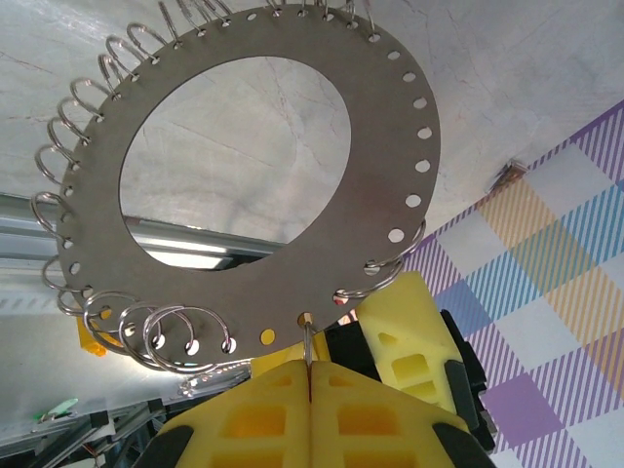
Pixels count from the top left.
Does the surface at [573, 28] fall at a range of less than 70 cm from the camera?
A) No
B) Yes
B
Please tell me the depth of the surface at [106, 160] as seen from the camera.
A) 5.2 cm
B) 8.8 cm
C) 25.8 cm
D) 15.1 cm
D
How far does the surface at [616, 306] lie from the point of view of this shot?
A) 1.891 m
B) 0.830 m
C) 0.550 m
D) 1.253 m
C
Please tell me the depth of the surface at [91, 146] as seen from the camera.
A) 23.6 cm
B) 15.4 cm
B
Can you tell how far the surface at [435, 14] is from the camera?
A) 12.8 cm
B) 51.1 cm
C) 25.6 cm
C
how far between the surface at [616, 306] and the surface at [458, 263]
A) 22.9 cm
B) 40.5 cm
A
